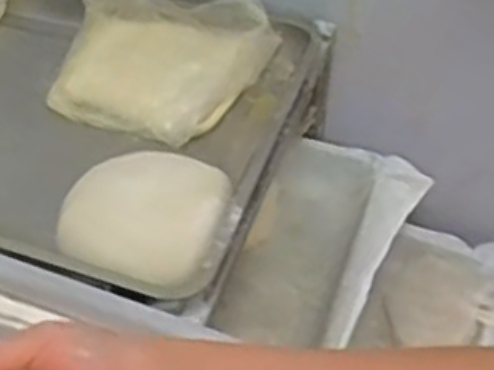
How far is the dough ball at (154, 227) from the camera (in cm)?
88.4
